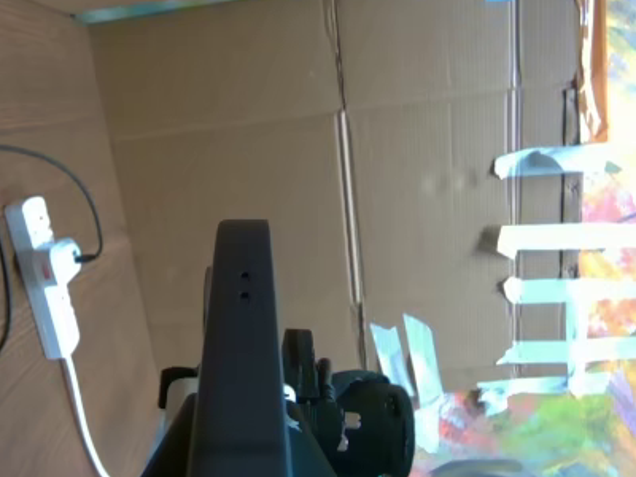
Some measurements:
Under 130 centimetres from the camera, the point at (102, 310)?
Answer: yep
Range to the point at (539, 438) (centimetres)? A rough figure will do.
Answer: 117 centimetres
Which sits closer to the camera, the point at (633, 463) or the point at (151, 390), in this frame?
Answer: the point at (151, 390)
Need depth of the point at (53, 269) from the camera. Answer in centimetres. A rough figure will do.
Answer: 57 centimetres
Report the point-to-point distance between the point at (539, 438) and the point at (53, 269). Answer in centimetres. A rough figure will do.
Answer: 106 centimetres
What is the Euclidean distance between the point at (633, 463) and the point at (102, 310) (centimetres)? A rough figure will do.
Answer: 116 centimetres
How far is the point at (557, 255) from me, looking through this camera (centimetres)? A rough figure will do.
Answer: 106 centimetres
